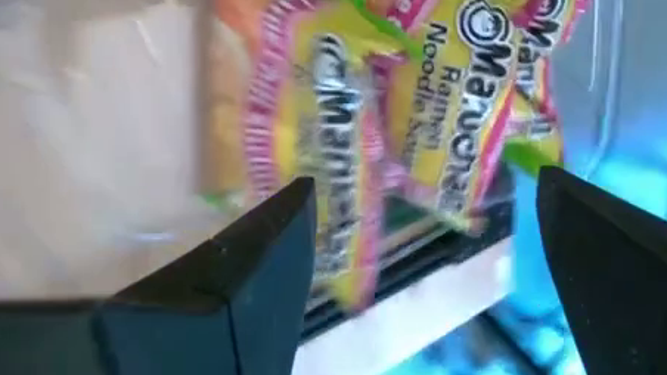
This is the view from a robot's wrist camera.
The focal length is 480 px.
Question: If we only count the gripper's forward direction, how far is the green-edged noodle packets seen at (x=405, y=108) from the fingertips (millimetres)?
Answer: 90

